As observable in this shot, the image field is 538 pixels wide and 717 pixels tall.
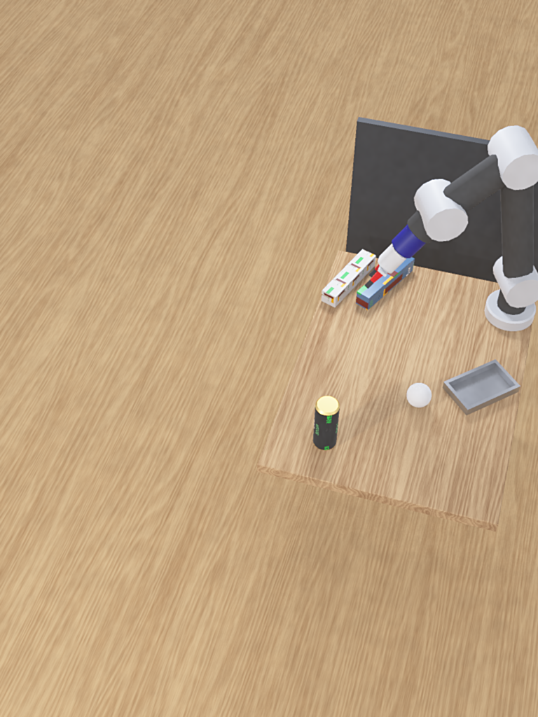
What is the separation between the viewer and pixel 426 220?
2.146 meters

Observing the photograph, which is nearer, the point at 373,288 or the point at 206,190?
the point at 373,288

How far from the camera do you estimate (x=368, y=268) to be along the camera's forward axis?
8.449 feet

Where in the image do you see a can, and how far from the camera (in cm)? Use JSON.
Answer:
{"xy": [326, 423], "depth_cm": 213.0}

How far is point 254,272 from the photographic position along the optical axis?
12.354 ft

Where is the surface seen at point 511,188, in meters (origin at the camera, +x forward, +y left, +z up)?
(2.110, -0.517, 0.362)

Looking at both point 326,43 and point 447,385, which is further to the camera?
point 326,43

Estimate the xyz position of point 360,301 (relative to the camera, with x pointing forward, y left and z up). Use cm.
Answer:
(249.7, -23.0, 14.4)

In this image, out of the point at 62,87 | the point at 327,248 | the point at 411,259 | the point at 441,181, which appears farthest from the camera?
the point at 62,87

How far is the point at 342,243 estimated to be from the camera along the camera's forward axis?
12.728 ft

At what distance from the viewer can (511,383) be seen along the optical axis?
2.324 m

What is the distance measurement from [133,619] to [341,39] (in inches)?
125.36

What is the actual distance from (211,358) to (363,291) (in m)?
1.096

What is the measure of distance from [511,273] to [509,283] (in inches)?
1.05

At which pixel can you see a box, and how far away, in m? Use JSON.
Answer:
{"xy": [348, 278], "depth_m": 2.522}

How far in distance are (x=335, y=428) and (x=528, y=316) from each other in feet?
2.048

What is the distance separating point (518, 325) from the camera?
7.993 feet

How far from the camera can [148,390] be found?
337.6 centimetres

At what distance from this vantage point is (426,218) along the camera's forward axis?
214.6cm
